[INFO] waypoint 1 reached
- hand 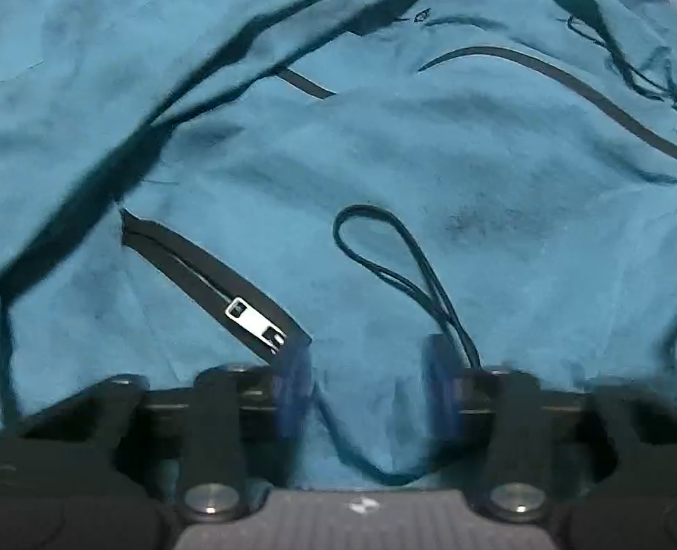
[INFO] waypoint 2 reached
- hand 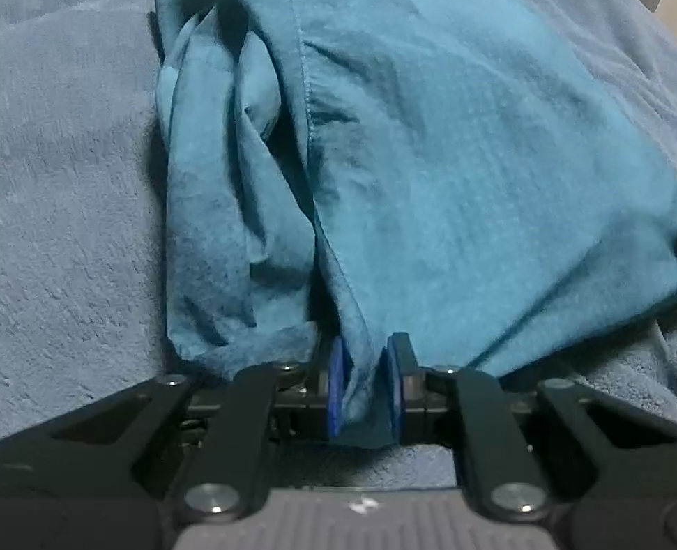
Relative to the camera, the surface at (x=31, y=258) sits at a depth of 0.179 m.
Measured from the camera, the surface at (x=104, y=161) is 0.219 m away.
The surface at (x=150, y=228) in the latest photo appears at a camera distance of 0.211 m.
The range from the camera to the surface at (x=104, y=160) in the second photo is 0.220 m.
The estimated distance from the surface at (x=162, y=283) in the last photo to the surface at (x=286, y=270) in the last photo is 0.070 m.
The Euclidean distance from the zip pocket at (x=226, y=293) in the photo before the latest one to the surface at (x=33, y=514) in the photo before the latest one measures 0.160 m.
